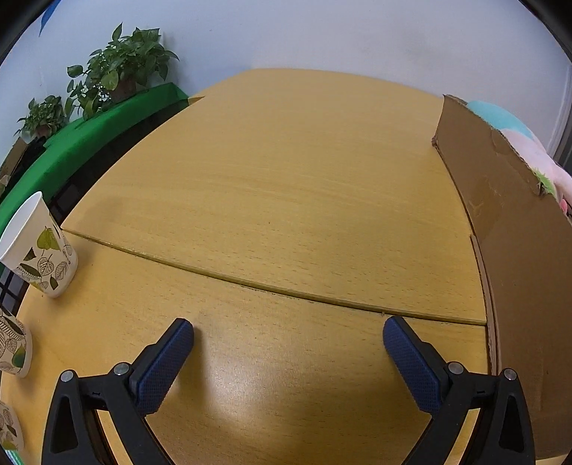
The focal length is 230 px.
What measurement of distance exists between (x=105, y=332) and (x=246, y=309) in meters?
0.10

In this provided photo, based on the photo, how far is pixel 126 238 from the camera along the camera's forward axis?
15.0 centimetres

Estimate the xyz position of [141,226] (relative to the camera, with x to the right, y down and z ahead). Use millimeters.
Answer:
(-115, -7, 158)

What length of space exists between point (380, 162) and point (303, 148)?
3.11 inches

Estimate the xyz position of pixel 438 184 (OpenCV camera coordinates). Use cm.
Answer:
(15.3, -5.2, 19.1)

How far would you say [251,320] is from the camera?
0.11 metres

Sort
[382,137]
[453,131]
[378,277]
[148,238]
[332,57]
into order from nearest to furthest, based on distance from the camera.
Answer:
1. [378,277]
2. [148,238]
3. [453,131]
4. [382,137]
5. [332,57]

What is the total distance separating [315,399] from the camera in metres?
0.08

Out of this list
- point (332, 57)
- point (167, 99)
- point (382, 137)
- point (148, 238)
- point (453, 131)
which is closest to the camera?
point (148, 238)

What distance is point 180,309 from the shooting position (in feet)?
0.38

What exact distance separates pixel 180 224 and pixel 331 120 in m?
0.23

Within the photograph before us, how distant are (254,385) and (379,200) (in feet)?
0.51

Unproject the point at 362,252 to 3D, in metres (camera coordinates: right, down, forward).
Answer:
(0.047, 0.012, 0.136)

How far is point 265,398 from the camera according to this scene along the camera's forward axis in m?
0.08

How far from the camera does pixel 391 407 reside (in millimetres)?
77

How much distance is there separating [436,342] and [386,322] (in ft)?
0.12

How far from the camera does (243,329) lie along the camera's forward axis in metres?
0.11

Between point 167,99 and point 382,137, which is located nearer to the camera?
point 382,137

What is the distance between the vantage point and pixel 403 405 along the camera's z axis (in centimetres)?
7.7

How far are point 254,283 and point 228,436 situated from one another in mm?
84

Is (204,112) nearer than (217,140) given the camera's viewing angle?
No

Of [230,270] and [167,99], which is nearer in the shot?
[230,270]

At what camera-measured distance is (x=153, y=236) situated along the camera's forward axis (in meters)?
0.15
